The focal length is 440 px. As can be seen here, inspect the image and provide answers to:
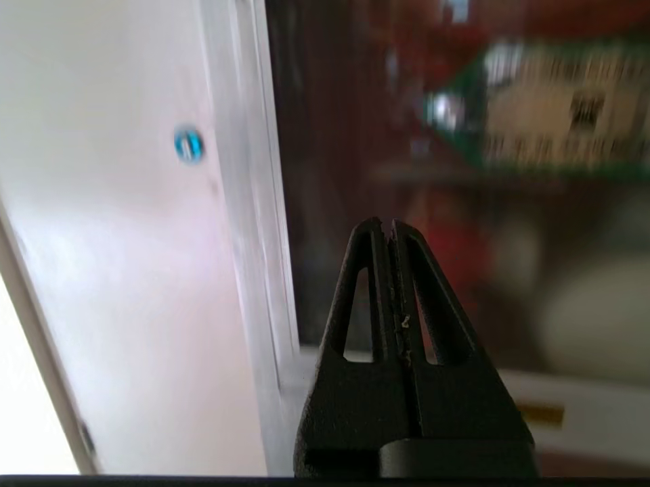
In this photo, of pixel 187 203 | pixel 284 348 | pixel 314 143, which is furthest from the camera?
pixel 187 203

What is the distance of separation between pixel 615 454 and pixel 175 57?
0.800 meters

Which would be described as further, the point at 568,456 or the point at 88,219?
the point at 88,219

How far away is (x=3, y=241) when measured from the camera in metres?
0.942

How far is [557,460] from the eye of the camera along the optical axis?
507 millimetres

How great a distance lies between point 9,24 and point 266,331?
676mm

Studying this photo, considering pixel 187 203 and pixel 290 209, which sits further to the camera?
pixel 187 203

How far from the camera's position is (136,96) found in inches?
28.85

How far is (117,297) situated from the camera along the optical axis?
3.009 ft

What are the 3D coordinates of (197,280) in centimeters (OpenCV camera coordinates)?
(-23.9, 6.9, 84.2)

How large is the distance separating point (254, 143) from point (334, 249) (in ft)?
0.467

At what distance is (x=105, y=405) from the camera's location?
41.88 inches

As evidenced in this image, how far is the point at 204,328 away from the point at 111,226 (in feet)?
0.860

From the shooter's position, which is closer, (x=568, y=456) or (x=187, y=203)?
(x=568, y=456)

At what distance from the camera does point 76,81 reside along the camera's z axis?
755 millimetres

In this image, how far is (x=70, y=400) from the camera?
1096mm

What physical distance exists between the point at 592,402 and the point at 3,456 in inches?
56.38

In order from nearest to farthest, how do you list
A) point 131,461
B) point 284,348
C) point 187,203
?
point 284,348 → point 187,203 → point 131,461

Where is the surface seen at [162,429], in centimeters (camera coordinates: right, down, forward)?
(-37.8, 43.5, 104.3)

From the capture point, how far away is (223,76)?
441 mm

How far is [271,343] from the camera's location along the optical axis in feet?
1.855

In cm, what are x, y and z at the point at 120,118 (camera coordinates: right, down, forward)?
(-34.3, -21.2, 75.8)

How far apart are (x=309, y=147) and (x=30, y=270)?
0.805 metres
